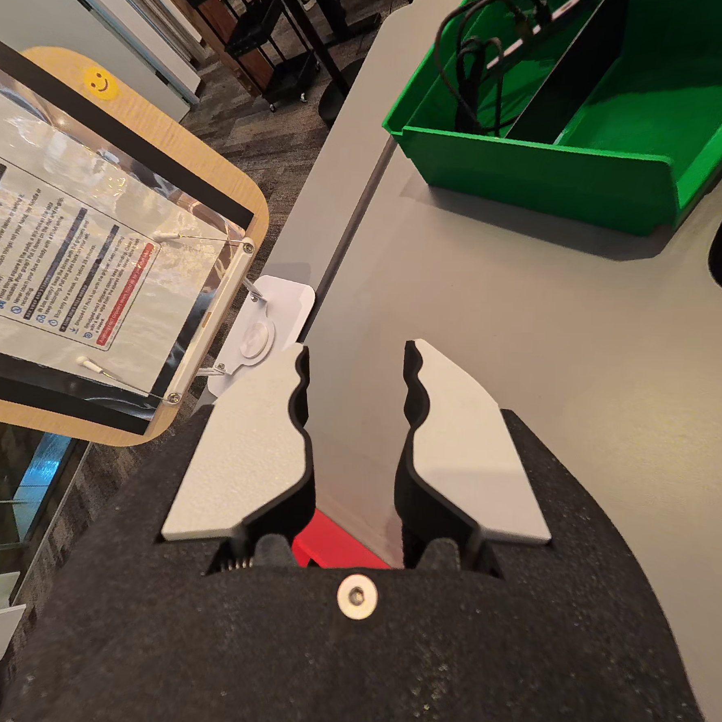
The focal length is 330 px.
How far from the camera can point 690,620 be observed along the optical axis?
21.2cm

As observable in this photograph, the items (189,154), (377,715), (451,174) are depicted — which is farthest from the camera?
(451,174)

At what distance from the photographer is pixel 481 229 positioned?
0.386 meters

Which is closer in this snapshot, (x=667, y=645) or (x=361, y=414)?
(x=667, y=645)

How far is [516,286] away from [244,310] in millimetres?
435

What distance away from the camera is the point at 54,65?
0.954 ft

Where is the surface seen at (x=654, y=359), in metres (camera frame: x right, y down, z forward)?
(0.238, -0.001, 0.265)

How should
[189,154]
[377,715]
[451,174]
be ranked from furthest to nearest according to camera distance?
[451,174]
[189,154]
[377,715]

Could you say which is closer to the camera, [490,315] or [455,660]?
[455,660]

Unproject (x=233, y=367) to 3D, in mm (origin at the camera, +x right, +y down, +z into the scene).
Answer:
(-211, 12, 542)

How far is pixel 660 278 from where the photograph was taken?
28.0 cm

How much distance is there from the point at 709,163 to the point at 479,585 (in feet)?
1.163

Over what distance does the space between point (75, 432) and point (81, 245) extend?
0.622ft

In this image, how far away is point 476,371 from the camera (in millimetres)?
338

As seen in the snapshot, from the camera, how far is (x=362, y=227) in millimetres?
493

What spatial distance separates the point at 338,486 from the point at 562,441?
0.779 ft

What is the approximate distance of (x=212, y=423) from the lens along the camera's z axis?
0.085 metres

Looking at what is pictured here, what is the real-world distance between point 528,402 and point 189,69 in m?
4.486

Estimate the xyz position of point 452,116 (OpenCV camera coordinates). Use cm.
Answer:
(11.6, -31.0, 42.1)

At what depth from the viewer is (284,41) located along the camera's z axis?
8.670 ft

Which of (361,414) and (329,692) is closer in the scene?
(329,692)

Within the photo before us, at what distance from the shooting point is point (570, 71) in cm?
32.7

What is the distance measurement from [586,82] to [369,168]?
11.22 inches
